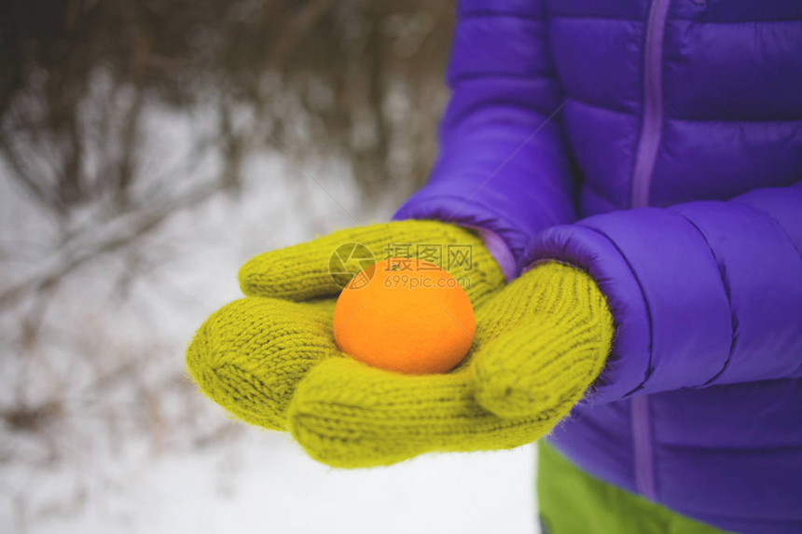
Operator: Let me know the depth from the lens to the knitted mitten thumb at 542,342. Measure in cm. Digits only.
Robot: 37.0
